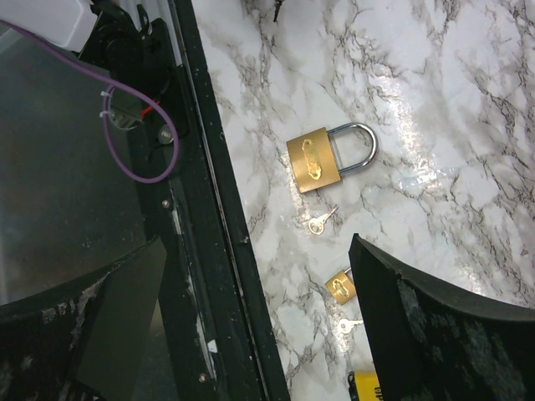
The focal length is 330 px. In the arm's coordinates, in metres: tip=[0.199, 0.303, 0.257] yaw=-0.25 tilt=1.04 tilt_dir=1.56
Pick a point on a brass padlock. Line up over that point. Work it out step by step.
Brass padlock: pixel (340, 286)
Spot straight below the gripper: (344, 243)
Offset right in the picture ≈ -0.005 m
Offset up in the picture ≈ -0.047 m
Picture right, in the arm's axes = (cos(yaw), sin(yaw)) = (cos(-0.25), sin(-0.25)) = (0.969, -0.247)
Picture up, in the arm's axes = (-sin(yaw), cos(yaw)) = (0.247, 0.969)
Move = offset right × picture right + offset up × picture up = -0.005 × (0.969, -0.247) + (-0.047) × (0.247, 0.969) = (-0.016, -0.044) m
Target = tip + move = (0.199, 0.303) + (-0.016, -0.044) = (0.183, 0.259) m
Distance to move = √((-0.016)² + (-0.044)²) = 0.047 m
Lined up to begin with (within 0.02 m)? 0.047 ≥ 0.02, so no
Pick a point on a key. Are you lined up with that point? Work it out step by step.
Key: pixel (316, 225)
Spot straight below the gripper: (344, 243)
Offset right in the picture ≈ -0.031 m
Offset up in the picture ≈ 0.022 m
Picture right, in the arm's axes = (cos(yaw), sin(yaw)) = (cos(-0.25), sin(-0.25)) = (0.969, -0.247)
Picture up, in the arm's axes = (-sin(yaw), cos(yaw)) = (0.247, 0.969)
Move = offset right × picture right + offset up × picture up = -0.031 × (0.969, -0.247) + 0.022 × (0.247, 0.969) = (-0.025, 0.029) m
Target = tip + move = (0.199, 0.303) + (-0.025, 0.029) = (0.174, 0.332) m
Distance to move = √((-0.025)² + 0.029²) = 0.038 m
Lined up (within 0.02 m)? 0.038 ≥ 0.02, so no
